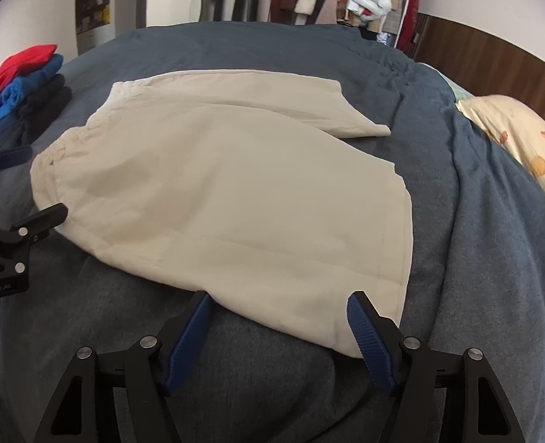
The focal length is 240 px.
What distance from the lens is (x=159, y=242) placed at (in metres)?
0.15

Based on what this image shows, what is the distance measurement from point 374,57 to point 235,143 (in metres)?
0.92

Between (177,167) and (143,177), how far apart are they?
1.14 inches

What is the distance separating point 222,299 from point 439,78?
0.89 metres

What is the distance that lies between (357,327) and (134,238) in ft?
0.48

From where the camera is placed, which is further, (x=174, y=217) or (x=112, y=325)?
(x=174, y=217)

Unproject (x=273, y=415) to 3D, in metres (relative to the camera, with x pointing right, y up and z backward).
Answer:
(0.000, -0.092, -0.089)

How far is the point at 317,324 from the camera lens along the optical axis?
123 mm

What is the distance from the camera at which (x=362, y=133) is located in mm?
274

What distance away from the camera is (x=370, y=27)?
1110 millimetres

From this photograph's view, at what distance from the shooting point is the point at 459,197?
0.23m

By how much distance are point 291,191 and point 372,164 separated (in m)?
0.10

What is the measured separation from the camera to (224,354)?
0.10 meters

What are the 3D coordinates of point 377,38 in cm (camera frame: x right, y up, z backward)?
(67.7, 122.0, -114.3)

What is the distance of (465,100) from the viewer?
1.598 ft

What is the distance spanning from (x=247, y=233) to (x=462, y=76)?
1375 mm

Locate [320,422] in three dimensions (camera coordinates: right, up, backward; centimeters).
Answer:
(2.3, -10.1, -8.9)

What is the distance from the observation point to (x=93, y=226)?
14.5 centimetres

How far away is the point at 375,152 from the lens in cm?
26.9

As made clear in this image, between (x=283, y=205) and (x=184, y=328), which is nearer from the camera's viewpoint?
(x=184, y=328)

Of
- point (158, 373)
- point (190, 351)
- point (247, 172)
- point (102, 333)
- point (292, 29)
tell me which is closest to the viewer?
point (158, 373)

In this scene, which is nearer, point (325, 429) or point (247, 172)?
point (325, 429)

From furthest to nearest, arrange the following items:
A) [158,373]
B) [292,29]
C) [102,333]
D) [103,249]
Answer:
[292,29] > [103,249] > [102,333] > [158,373]
